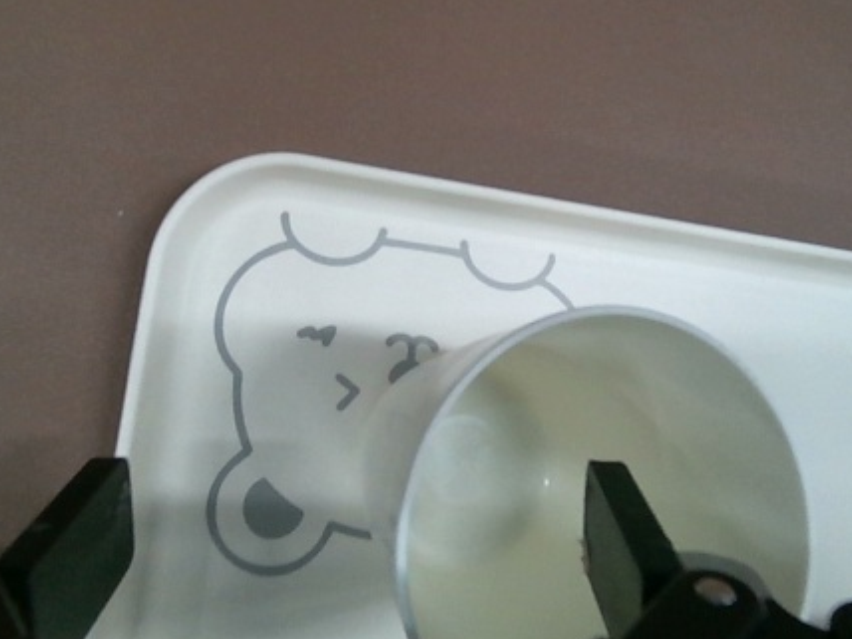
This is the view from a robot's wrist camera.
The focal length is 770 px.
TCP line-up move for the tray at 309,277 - 2 centimetres left; 4 centimetres up
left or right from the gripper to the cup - right
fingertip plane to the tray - 4 centimetres
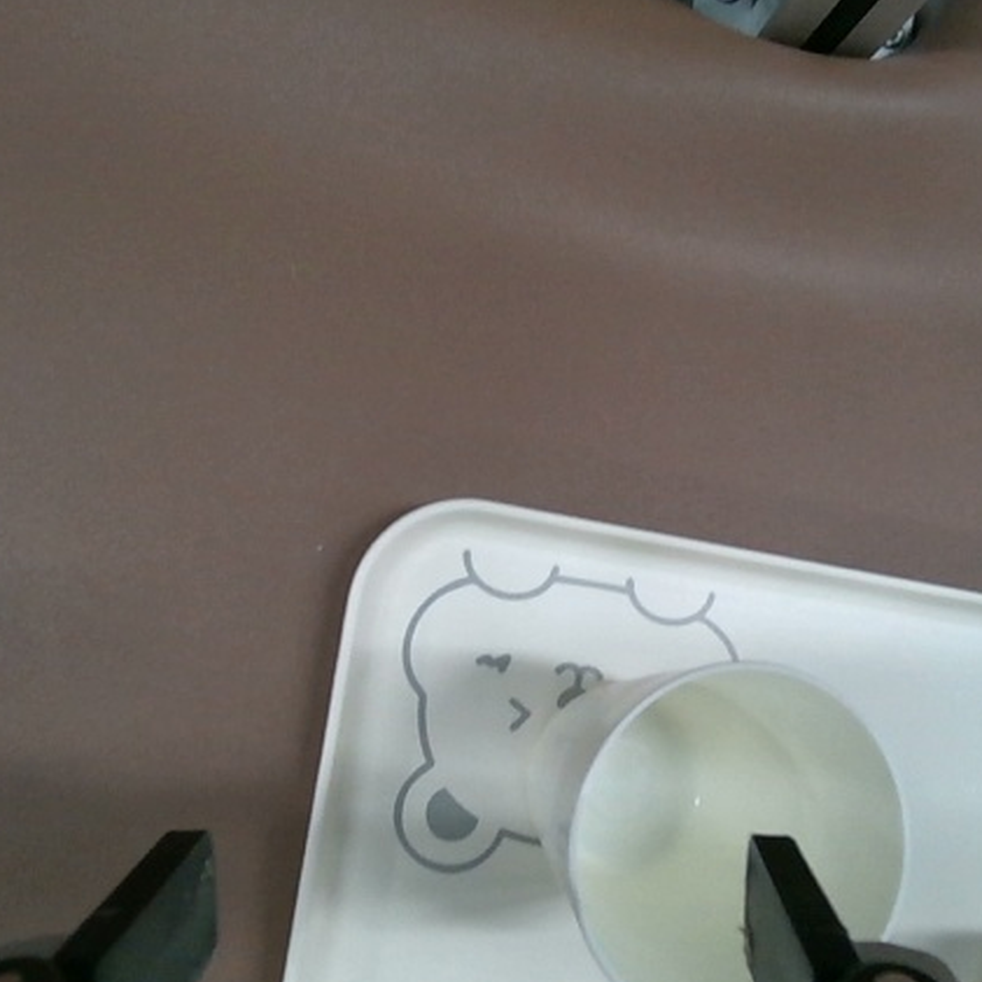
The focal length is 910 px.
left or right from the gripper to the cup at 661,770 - right
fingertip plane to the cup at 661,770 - 10 centimetres
